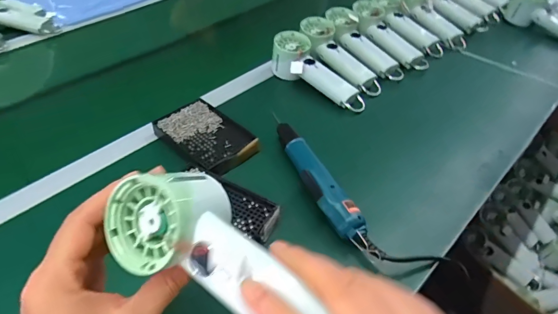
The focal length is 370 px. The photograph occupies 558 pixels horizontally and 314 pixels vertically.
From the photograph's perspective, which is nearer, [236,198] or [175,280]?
[175,280]

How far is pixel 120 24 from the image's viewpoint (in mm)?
1577

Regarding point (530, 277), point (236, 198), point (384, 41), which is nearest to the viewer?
point (236, 198)

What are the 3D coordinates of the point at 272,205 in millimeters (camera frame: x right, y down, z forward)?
(-8, 58, 445)

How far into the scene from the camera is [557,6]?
836 mm

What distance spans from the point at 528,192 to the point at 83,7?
4.263 ft

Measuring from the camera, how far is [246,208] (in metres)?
0.45

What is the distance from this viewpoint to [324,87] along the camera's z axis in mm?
611

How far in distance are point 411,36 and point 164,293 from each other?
2.277 feet

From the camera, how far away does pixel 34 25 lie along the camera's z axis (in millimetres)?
797

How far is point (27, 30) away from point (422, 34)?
825mm

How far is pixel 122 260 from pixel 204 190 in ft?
0.23

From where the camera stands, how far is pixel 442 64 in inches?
27.50

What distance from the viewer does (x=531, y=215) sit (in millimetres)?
984

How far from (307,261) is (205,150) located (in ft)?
1.08

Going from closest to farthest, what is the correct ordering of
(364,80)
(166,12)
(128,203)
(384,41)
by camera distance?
(128,203), (364,80), (384,41), (166,12)

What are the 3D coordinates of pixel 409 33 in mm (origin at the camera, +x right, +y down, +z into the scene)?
(266, -251, 759)

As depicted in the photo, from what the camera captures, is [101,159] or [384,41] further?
[384,41]

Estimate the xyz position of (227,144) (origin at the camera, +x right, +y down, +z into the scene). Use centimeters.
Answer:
(-7.2, -1.7, 52.3)

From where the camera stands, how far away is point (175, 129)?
0.54 m

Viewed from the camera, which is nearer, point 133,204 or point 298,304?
point 298,304

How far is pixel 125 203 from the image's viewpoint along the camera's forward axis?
254mm

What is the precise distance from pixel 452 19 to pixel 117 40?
4.402 ft
